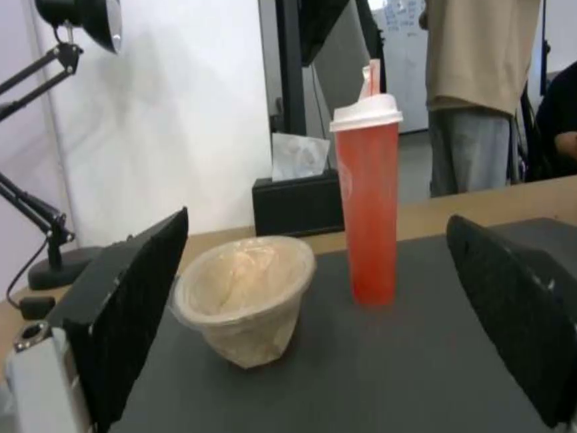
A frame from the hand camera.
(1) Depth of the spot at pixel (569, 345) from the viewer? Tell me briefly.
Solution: That's 0.072 m.
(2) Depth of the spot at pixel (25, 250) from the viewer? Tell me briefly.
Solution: That's 0.811 m.
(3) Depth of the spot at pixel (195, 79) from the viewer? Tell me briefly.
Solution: That's 0.807 m.
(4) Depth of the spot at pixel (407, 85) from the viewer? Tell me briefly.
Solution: That's 2.527 m.
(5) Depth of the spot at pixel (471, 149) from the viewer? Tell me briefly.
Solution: That's 1.176 m.
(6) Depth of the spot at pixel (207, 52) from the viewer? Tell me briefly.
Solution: That's 0.800 m.
